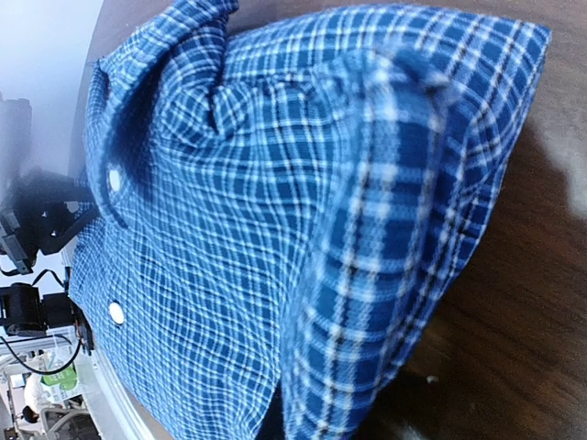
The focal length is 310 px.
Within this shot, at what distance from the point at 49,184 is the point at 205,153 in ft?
0.722

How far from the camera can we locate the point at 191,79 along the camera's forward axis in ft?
0.327

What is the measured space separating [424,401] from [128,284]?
0.506ft

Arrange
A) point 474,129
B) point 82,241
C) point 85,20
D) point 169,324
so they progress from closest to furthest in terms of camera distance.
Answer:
1. point 474,129
2. point 169,324
3. point 82,241
4. point 85,20

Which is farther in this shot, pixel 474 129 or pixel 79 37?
pixel 79 37

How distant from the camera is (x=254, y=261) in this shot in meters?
0.104

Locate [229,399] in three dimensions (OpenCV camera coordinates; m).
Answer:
(-0.029, 0.078, 0.116)

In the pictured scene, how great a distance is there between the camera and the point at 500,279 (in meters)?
0.069

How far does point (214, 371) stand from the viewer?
4.77 inches

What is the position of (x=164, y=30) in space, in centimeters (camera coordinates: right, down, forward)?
(-5.2, -7.4, 9.9)

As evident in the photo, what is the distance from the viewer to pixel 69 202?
236 mm

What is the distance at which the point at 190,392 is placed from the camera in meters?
0.126

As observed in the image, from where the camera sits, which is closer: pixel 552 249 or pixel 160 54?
pixel 552 249

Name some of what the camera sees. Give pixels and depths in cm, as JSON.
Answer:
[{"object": "buttons", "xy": [115, 179], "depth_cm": 14.1}]

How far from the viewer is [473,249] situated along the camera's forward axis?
6.8 cm

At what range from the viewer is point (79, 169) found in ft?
1.320
